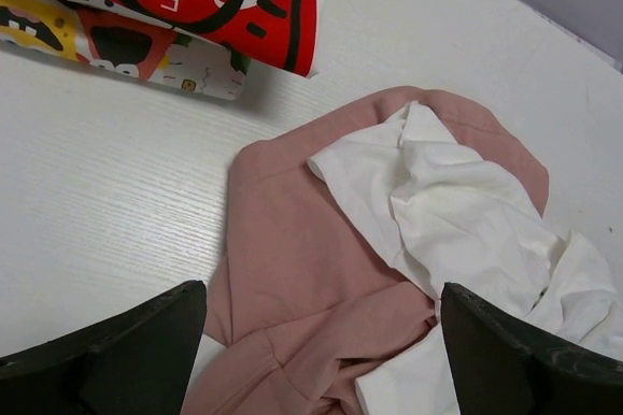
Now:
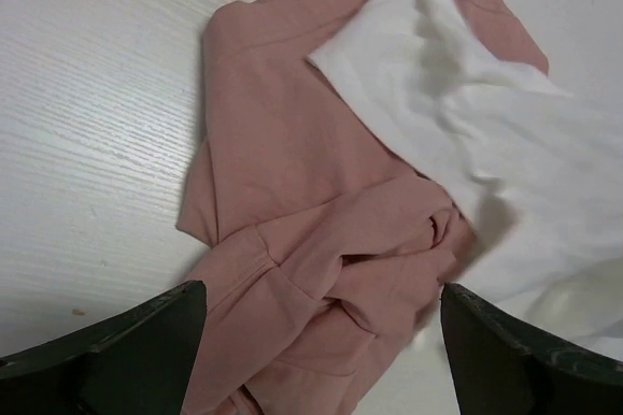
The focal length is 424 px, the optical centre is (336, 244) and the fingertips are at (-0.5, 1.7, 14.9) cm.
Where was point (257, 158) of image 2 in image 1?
[269, 270]
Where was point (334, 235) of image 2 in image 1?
[331, 339]
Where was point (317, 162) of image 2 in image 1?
[323, 273]
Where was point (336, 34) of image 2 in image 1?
[330, 144]
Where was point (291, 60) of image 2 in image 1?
[302, 185]
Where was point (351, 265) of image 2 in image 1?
[347, 368]
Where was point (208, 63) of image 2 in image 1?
[231, 192]
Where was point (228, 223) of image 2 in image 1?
[241, 326]
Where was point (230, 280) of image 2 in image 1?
[239, 379]
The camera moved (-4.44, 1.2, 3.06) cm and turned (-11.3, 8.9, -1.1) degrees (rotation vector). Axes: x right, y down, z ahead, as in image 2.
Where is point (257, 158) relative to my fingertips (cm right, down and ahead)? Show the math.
Same point in image 1: (269, 270)
Lens distortion: small
Corrected for the turn = (269, 270) rotated by (11.3, -8.9, 1.1) degrees = (198, 183)
Shift in x = 198 − 257 = -59 px
Pixels from centre = 198 − 336 = -138 px
Depth = (focal length × move right − pixels from centre × move ahead) ÷ shift = (424 × (-4.44) − (-138) × 3.06) ÷ (-59) = (-1882.56 − (-422.28)) ÷ (-59) = -1460.28 ÷ (-59) = 24.8 cm
Right of the camera = (x − centre x) × depth ÷ focal length = (257 − 336) × 24.8 ÷ 424 = -4.6 cm
Down from the camera = (y − centre y) × depth ÷ focal length = (158 − 244) × 24.8 ÷ 424 = -5.0 cm
Offset = (right, down, depth) − fingertips = (-4.6, -5.0, 24.8) − (-0.5, 1.7, 14.9) = (-4.1, -6.7, 9.9) cm
Between the fingers? no
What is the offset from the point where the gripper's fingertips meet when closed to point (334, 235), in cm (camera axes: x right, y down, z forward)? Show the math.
Same point in image 1: (331, 339)
Lens distortion: small
Corrected for the turn = (331, 339) rotated by (11.3, -8.9, 1.1) degrees = (264, 254)
Shift in x = 264 − 334 = -70 px
Pixels from centre = 264 − 336 = -72 px
Depth = (focal length × move right − pixels from centre × move ahead) ÷ shift = (424 × (-4.44) − (-72) × 3.06) ÷ (-70) = (-1882.56 − (-220.32)) ÷ (-70) = -1662.24 ÷ (-70) = 23.7 cm
Right of the camera = (x − centre x) × depth ÷ focal length = (334 − 336) × 23.7 ÷ 424 = -0.1 cm
Down from the camera = (y − centre y) × depth ÷ focal length = (235 − 244) × 23.7 ÷ 424 = -0.5 cm
Offset = (right, down, depth) − fingertips = (-0.1, -0.5, 23.7) − (-0.5, 1.7, 14.9) = (0.4, -2.2, 8.8) cm
Between the fingers? no
